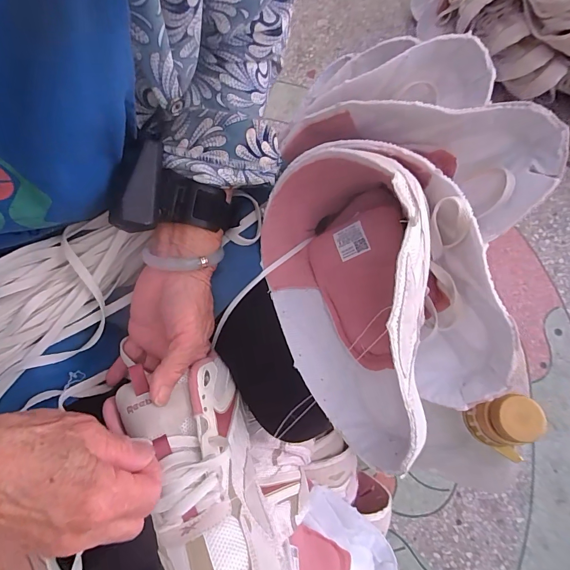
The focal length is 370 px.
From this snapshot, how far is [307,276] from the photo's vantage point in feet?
1.095

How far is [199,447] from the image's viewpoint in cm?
26.7

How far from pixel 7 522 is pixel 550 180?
0.391 meters

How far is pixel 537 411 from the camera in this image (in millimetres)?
341

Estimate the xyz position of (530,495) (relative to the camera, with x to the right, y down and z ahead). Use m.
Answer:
(0.406, 0.356, 0.647)

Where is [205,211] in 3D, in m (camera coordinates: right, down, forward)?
(-0.066, -0.059, 0.292)

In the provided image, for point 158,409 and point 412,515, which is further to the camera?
point 412,515

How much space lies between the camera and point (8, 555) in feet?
1.812

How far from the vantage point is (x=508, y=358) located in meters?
0.268

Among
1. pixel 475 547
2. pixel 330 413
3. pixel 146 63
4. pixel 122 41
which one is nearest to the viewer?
pixel 122 41

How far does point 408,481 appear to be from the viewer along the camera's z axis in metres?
0.644

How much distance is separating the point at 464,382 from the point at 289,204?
0.199 metres

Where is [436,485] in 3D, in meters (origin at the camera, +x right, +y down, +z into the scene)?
(0.250, 0.340, 0.636)

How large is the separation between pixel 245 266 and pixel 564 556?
72.3 cm

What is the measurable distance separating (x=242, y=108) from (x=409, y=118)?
13.4cm

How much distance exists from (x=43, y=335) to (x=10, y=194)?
0.125m

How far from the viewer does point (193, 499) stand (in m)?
0.244

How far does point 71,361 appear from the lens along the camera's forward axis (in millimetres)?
303

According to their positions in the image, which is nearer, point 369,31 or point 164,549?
point 164,549

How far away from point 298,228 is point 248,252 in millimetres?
53

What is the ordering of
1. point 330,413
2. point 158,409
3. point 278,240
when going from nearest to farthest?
point 158,409 → point 330,413 → point 278,240

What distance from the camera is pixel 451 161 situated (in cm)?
33.0

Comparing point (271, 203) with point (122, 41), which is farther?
point (271, 203)
